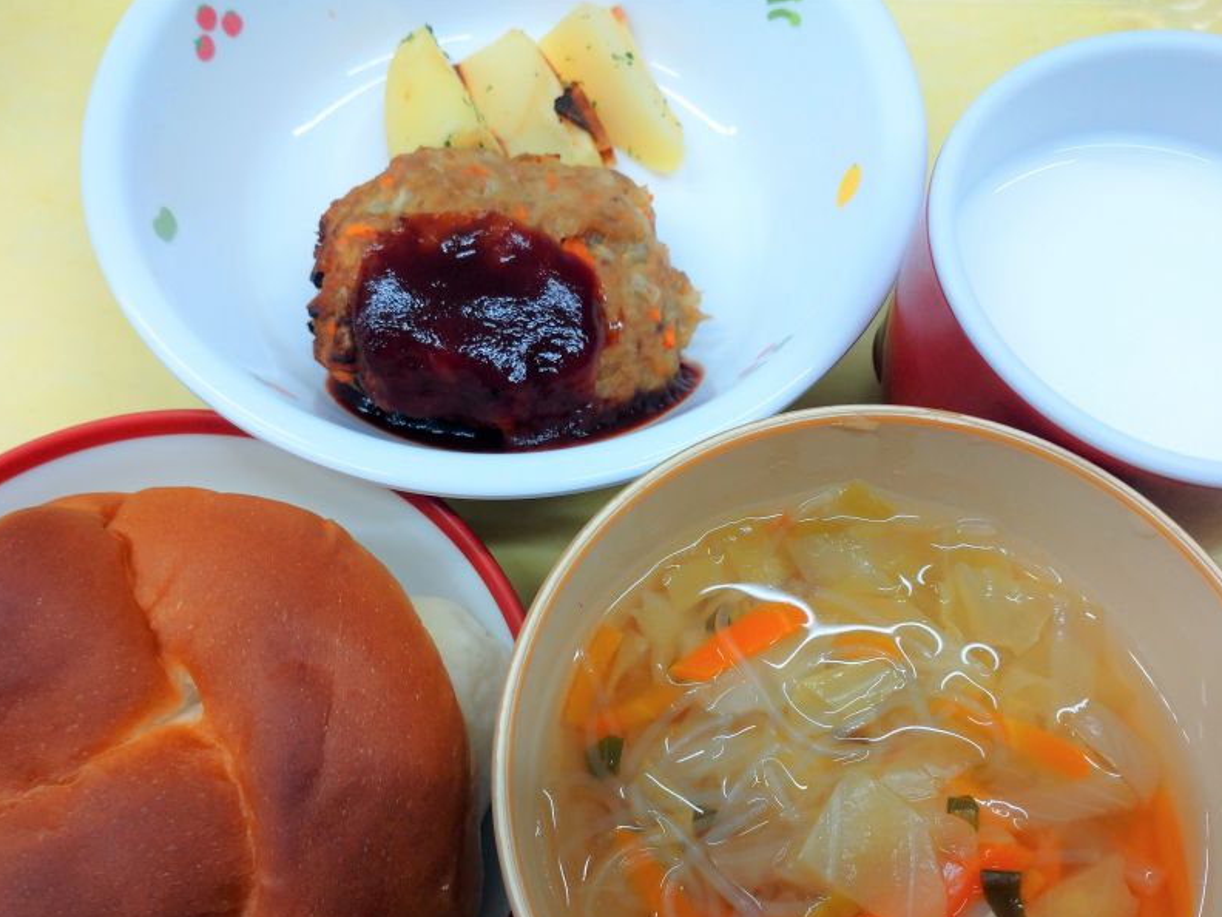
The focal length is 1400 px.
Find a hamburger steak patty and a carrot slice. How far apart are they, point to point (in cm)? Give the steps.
Hamburger steak patty: at (500, 301), depth ≈ 26.5 cm
Carrot slice: at (1020, 738), depth ≈ 21.7 cm
Offset across the image ≈ 11.3 cm
Depth offset = 26.5 − 21.7 = 4.8 cm
Total distance = √(offset across the image² + depth offset²) = √(11.3² + 4.8²) = 12.3 cm
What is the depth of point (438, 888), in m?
0.219
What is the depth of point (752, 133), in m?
0.315
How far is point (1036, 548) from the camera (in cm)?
22.1
